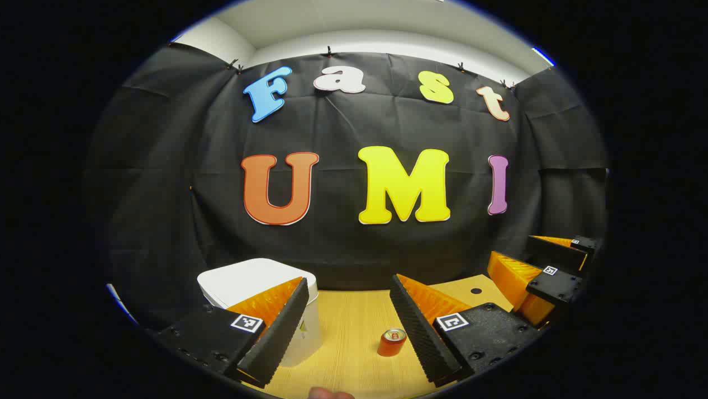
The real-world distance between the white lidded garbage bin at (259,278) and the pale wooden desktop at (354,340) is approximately 35 centimeters.
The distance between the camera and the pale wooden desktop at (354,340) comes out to 36 centimeters.
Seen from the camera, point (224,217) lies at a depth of 58 centimeters.
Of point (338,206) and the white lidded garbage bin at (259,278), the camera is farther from point (338,206).
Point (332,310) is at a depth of 52 centimeters.
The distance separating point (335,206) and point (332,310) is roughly 43 centimeters.
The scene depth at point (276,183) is 61 centimeters.
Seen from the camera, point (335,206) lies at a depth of 60 centimeters.
